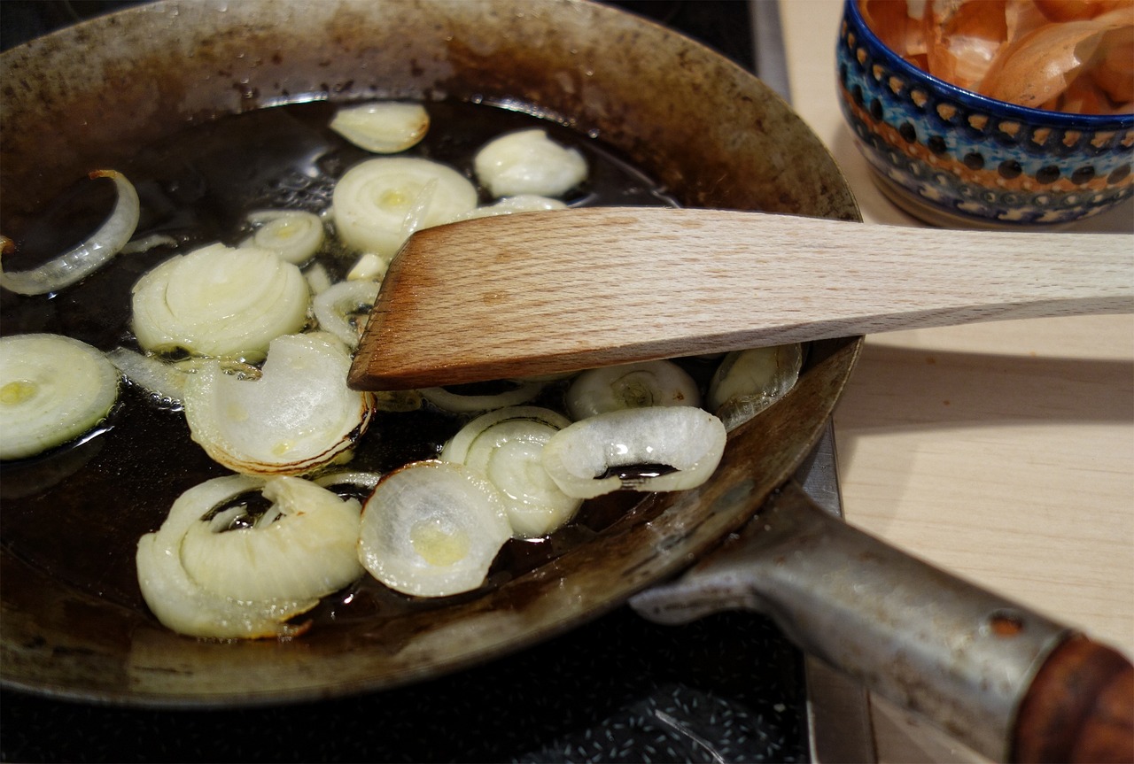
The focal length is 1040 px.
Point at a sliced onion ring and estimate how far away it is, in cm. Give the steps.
Position in the image: (220, 602)
Opposite edges: (143, 589), (356, 528)
Size in the image = √((356 − 143)² + (589 − 528)²) = 222 px
True size ≈ 5.0 cm
Distance from the camera = focal length × true size / size in the image = 1040 × 5.0 / 222 = 23.4 cm
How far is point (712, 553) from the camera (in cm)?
21.8
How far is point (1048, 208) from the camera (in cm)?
31.2
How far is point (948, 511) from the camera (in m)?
0.283
